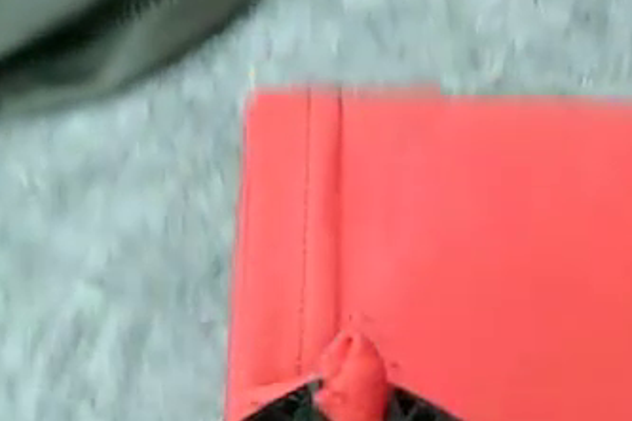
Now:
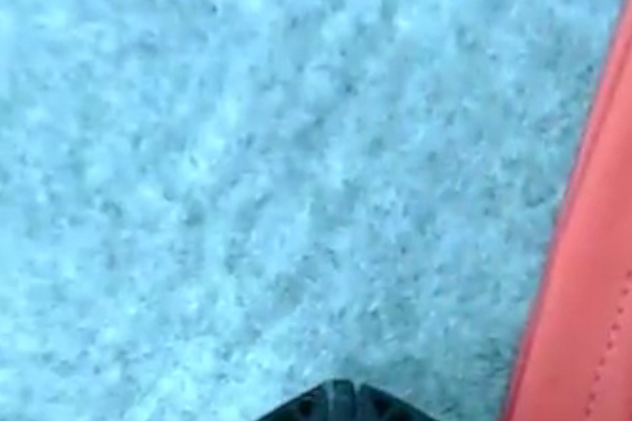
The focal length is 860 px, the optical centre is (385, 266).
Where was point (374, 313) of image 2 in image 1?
out of view
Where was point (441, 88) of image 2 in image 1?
out of view
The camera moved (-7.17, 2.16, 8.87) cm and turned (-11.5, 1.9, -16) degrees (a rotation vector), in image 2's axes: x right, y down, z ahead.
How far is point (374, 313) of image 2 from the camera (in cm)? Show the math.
Match in image 1: out of view, so can't triangulate
Depth ≈ 12.0 cm
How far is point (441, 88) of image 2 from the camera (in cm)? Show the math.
Match in image 1: out of view, so can't triangulate
Depth ≈ 11.3 cm
